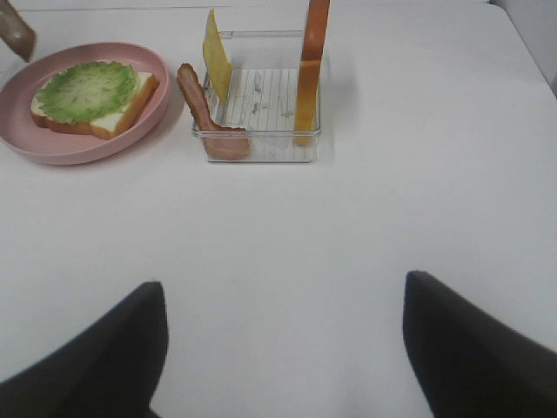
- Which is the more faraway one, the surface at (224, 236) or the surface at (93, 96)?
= surface at (93, 96)
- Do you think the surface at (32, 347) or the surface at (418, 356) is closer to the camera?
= surface at (418, 356)
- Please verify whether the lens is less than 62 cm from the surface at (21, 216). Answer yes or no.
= yes
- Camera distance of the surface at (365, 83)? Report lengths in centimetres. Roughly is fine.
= 55
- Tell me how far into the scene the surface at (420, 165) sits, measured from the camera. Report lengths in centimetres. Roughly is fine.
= 46
